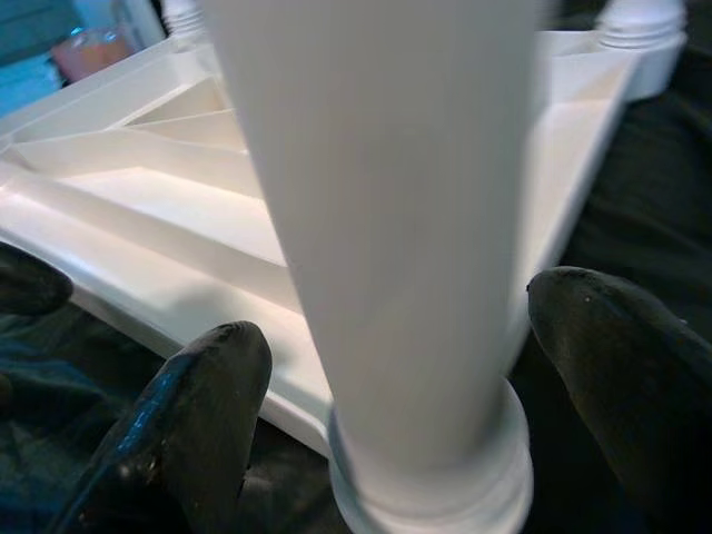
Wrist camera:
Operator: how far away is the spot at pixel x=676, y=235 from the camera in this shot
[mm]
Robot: 229
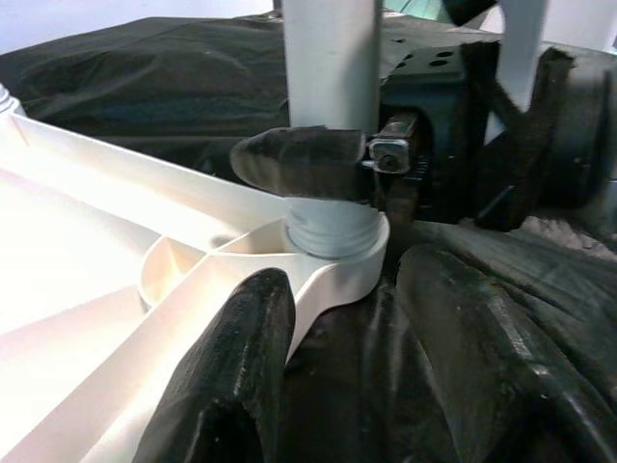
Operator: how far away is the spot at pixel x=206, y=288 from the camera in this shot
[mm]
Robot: 169
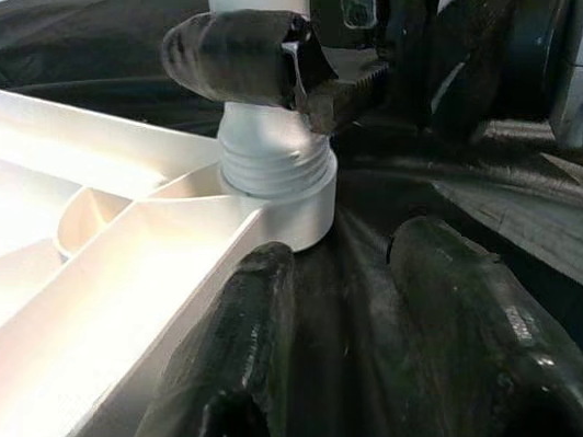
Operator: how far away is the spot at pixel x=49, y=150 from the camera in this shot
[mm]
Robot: 227
